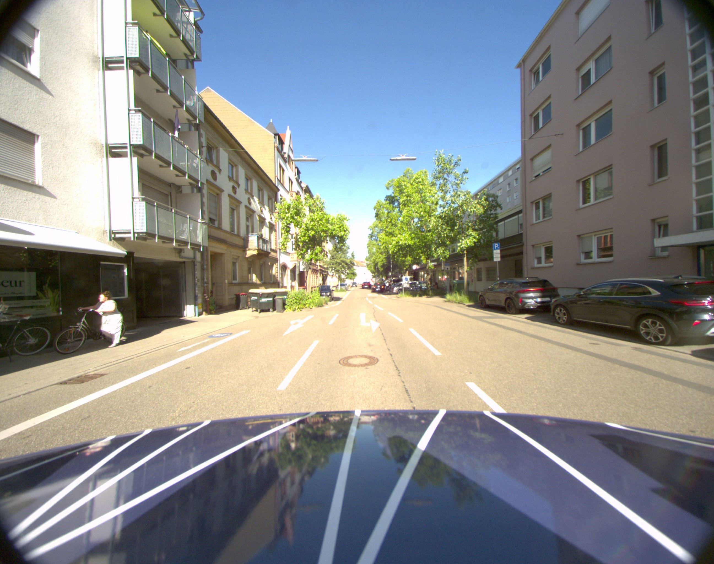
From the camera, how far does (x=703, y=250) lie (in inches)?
319

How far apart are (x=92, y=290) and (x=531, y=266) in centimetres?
2103

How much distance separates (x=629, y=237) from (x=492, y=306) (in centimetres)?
579

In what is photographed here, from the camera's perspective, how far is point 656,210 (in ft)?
30.3

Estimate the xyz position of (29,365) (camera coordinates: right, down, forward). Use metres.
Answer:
(-7.53, 1.84, 5.74)

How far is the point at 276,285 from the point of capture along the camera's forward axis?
2413 cm

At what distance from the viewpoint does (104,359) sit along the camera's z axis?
20.4 ft

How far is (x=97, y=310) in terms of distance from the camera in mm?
6726

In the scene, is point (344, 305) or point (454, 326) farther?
point (344, 305)

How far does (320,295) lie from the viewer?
2192 centimetres

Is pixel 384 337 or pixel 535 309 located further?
pixel 535 309

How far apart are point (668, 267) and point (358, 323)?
11.3 meters

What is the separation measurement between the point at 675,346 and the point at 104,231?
1527cm

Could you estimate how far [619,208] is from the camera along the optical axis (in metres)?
10.5

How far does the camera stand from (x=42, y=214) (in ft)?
21.4

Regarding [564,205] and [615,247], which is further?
[564,205]

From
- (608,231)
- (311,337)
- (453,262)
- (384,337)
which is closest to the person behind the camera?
(384,337)

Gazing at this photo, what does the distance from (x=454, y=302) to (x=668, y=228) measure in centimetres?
1046

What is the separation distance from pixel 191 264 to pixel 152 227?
422 cm

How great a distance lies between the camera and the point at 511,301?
10938 millimetres

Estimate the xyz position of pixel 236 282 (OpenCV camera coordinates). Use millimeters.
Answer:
(-8222, -146, 16914)

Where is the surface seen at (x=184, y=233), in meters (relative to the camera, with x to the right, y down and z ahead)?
(-7.01, -2.07, 10.09)

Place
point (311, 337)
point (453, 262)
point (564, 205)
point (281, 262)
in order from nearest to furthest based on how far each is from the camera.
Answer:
point (311, 337) → point (564, 205) → point (281, 262) → point (453, 262)
